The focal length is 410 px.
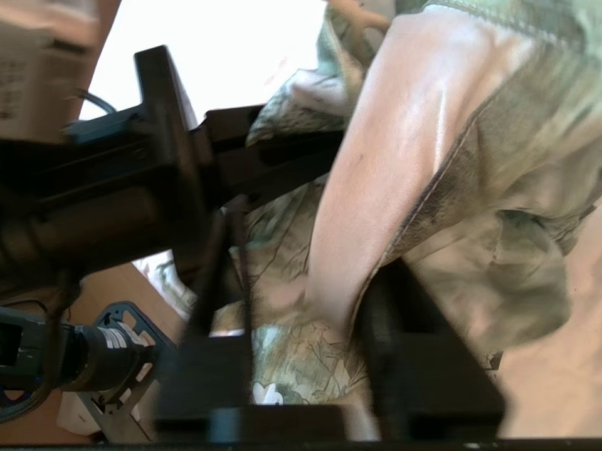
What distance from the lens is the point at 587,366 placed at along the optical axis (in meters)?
0.348

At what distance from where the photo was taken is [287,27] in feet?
1.689

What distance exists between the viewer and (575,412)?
1.148 feet

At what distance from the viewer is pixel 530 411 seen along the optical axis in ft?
1.199

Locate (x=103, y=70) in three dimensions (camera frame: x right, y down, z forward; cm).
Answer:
(-35.4, -27.9, 69.0)

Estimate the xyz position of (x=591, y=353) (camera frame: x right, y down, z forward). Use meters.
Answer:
(0.237, 0.105, 0.347)

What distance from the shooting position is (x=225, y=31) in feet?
1.852

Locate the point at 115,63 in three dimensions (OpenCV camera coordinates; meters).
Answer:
(-0.328, -0.286, 0.681)

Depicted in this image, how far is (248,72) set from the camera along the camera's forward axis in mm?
539

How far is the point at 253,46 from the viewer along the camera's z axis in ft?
1.765

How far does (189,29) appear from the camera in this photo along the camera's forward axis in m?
0.599

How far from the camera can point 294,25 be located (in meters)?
0.510
